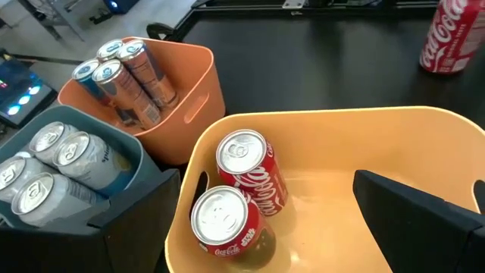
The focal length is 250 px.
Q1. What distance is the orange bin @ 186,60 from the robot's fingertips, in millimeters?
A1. 380

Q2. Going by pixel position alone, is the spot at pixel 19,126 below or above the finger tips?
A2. above

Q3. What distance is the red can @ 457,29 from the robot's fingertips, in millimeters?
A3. 394

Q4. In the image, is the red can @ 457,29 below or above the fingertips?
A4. above

